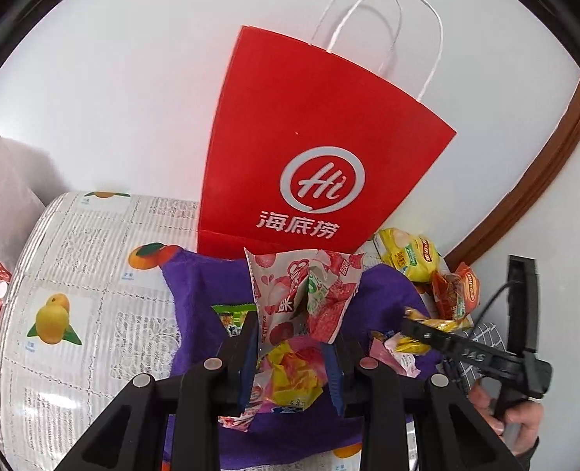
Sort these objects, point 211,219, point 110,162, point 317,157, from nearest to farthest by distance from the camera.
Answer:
point 317,157 < point 211,219 < point 110,162

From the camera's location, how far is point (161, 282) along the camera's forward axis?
0.842ft

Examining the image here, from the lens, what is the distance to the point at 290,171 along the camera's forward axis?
0.707 ft

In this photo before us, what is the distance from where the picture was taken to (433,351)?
10.64 inches

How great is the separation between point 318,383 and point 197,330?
12.6cm

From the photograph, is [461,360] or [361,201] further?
[361,201]

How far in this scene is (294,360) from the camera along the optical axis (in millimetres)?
185

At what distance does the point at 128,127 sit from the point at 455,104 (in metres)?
0.484

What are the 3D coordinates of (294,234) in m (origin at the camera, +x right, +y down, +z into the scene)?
(0.005, -0.001, 0.287)

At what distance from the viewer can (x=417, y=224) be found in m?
0.498

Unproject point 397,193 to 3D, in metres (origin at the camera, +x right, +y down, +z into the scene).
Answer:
(0.123, -0.051, 0.254)

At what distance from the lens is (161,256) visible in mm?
281

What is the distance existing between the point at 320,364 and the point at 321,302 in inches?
4.96

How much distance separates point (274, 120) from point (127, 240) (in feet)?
0.821

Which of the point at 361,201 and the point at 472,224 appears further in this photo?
the point at 472,224

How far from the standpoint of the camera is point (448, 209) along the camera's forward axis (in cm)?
46.7

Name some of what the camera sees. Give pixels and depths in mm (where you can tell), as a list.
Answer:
- fruit-print tablecloth (79,291)
- red paper bag (313,158): 207 mm
- purple cloth (200,298): 232 mm

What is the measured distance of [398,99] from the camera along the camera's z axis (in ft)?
0.542
